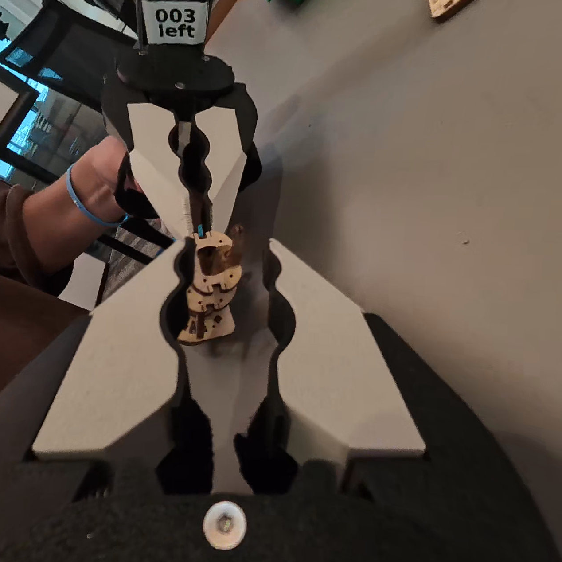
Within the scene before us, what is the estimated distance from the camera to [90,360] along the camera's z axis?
0.07m

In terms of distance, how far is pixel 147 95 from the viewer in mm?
202

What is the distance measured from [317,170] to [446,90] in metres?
0.07

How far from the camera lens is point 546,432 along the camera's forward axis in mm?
104

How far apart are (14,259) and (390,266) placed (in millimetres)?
340

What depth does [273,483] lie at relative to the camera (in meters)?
0.15

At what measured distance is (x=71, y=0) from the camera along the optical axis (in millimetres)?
3846

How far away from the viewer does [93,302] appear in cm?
259.2

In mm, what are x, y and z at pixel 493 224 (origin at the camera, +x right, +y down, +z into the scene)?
(73, -20, 138)

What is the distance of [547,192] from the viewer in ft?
0.43

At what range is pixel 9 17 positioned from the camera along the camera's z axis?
362.7 centimetres

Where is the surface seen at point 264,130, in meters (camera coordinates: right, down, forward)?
(-0.017, -0.128, 0.303)

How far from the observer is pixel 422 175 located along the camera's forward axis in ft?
0.55

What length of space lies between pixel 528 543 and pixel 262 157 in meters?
0.27

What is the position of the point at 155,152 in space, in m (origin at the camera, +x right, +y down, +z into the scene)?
(-0.065, -0.065, 0.173)
